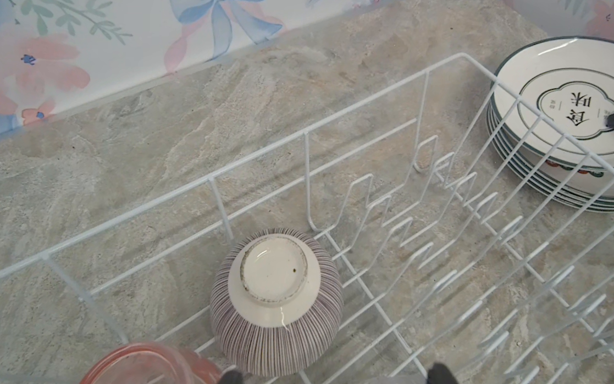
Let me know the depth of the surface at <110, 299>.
34.9 centimeters.
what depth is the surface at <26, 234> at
38.1 centimeters.
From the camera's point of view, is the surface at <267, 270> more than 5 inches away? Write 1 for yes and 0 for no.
1
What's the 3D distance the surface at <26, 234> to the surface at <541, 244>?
50.4 centimeters.
